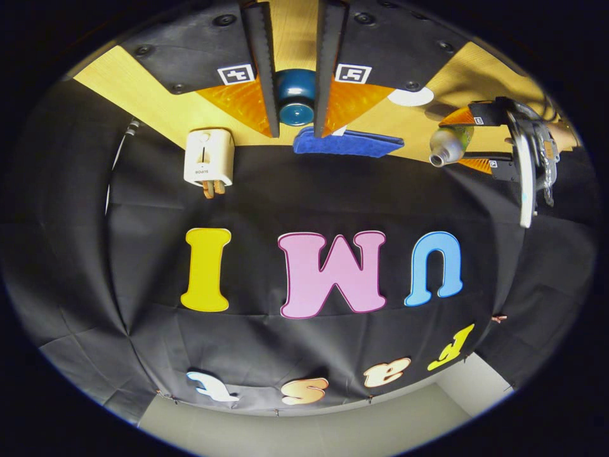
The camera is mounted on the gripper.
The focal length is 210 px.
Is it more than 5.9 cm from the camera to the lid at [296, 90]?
Yes.
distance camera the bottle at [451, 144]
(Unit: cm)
22.2 cm.
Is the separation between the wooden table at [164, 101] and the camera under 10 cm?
No.
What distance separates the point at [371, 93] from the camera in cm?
7.6 cm.
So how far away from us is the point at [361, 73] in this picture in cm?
5.5 cm.
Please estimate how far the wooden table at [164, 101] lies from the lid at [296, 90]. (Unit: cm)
33.5 cm.
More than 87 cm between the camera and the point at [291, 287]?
No.
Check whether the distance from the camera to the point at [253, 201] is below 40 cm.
No.
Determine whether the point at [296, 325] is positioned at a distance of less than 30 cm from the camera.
No.
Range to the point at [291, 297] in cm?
58.3 cm.
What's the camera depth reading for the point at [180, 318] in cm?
49.1 cm.
